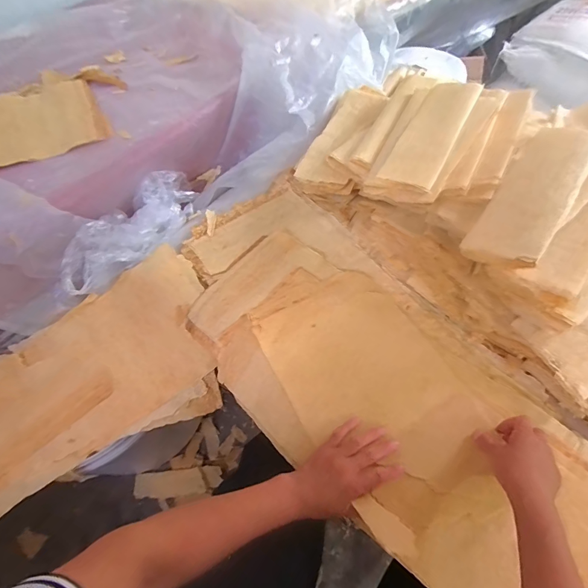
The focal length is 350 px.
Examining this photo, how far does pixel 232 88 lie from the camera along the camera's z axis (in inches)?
34.04

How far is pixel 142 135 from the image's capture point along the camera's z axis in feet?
2.692

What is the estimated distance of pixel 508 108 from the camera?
63.7 centimetres

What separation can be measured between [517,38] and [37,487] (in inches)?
85.36

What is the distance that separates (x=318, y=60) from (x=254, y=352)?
724mm

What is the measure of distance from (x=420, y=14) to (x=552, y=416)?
124.0cm

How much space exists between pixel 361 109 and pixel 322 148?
0.132 metres

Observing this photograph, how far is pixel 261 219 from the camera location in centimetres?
79.1

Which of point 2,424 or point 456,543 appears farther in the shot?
point 2,424

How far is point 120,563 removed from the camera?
323 mm

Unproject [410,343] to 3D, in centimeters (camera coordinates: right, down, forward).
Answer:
(20.6, 8.7, 61.9)

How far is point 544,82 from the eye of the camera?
1440 mm

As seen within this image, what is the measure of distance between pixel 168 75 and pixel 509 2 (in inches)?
61.74

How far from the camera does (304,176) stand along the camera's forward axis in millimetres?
753

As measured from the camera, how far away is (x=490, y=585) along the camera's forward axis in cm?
46.3

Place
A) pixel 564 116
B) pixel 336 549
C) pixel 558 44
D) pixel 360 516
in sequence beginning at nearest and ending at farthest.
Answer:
pixel 360 516, pixel 564 116, pixel 336 549, pixel 558 44

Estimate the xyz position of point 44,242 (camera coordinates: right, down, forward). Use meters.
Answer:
(-0.482, -0.100, 0.674)

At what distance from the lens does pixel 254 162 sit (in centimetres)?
84.1

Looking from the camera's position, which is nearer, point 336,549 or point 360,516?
point 360,516

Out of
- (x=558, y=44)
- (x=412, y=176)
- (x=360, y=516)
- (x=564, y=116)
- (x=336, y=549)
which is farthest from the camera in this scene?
(x=558, y=44)

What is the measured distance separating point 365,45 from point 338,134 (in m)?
0.357

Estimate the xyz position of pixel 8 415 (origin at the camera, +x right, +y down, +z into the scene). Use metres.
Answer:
(-0.554, 0.235, 0.678)

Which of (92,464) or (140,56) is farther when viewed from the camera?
(140,56)
